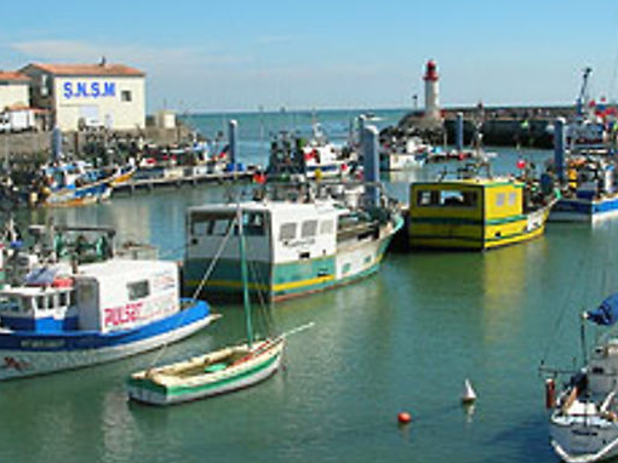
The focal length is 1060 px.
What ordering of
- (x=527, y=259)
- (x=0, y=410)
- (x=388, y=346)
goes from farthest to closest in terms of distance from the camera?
(x=527, y=259) → (x=388, y=346) → (x=0, y=410)

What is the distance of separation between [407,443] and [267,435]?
8.08 feet

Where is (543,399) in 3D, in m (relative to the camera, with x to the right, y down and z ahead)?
(4.44, 3.17, 20.24)

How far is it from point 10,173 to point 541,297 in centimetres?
3952

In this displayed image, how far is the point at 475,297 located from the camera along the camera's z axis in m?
31.2

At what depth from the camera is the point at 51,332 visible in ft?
72.0

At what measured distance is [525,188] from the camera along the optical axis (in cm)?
4514

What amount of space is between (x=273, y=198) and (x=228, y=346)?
13316mm

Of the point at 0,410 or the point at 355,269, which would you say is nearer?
the point at 0,410

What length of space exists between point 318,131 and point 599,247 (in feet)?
111

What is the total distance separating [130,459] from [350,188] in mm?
25791

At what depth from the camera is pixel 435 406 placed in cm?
2004

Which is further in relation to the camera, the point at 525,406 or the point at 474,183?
the point at 474,183

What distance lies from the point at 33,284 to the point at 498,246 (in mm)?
21601

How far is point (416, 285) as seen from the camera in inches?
1315

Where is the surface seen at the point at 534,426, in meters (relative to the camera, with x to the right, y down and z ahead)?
(3.94, 3.39, 18.66)

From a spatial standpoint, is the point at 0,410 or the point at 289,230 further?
the point at 289,230

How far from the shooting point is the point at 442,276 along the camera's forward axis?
34.8 meters

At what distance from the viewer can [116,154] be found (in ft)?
245

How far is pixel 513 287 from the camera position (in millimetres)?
32517

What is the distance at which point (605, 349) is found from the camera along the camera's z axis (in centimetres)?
1717

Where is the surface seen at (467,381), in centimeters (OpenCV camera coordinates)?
(318, 301, 2150)

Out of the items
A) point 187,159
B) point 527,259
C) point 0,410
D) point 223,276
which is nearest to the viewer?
point 0,410
